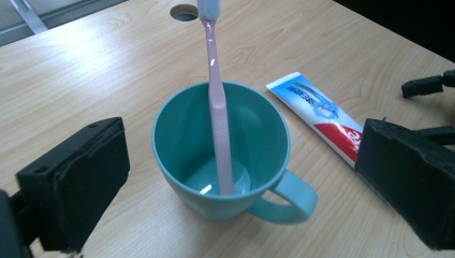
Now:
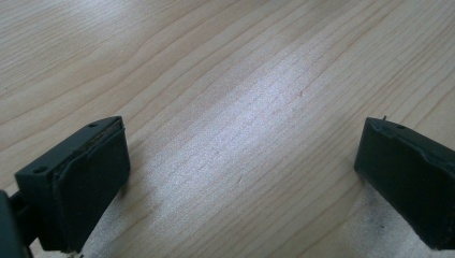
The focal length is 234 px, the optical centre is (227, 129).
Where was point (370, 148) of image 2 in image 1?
on the gripper
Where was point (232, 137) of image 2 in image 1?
out of view
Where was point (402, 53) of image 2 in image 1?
out of view
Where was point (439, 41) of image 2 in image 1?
out of view
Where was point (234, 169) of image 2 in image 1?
out of view
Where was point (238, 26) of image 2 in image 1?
out of view
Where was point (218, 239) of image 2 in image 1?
out of view
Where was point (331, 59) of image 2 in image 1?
out of view
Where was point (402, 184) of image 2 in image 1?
on the gripper
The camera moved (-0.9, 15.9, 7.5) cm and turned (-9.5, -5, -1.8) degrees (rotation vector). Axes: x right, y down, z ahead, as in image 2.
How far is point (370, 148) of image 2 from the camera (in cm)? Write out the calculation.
In image 1: it moves with the camera, so can't triangulate
Estimated depth ~ 7.8 cm
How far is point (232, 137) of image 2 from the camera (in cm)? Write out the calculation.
In image 1: out of view, so can't triangulate
Estimated depth ~ 10.3 cm
